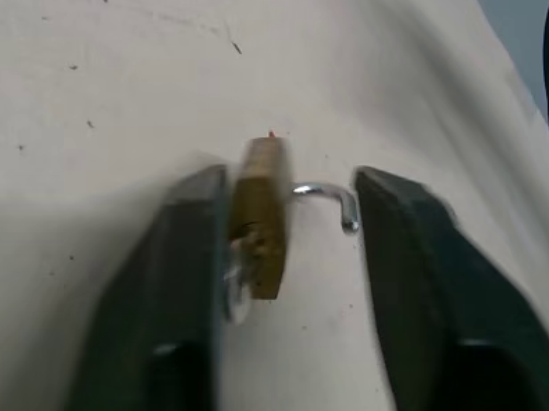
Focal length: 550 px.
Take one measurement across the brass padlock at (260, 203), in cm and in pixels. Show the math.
Physical span: about 3.1 cm
Endpoints: (253, 297), (266, 138)
Apparent span = sqrt((266 - 253)^2 + (297 - 138)^2) = 160 px
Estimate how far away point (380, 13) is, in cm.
27.5
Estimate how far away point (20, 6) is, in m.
0.10
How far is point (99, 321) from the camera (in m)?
0.06
